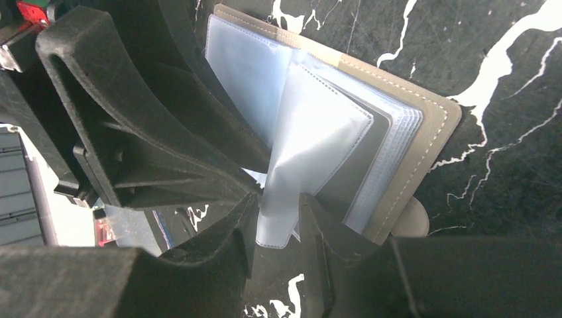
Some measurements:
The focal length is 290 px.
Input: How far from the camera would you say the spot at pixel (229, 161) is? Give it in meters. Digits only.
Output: 0.14
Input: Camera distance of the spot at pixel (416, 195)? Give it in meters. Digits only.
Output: 0.12
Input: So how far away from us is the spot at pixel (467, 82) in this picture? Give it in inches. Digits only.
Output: 4
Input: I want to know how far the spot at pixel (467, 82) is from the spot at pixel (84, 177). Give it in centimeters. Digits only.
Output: 17
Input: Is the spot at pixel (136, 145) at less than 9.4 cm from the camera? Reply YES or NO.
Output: NO
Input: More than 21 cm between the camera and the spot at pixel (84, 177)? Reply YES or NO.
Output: NO
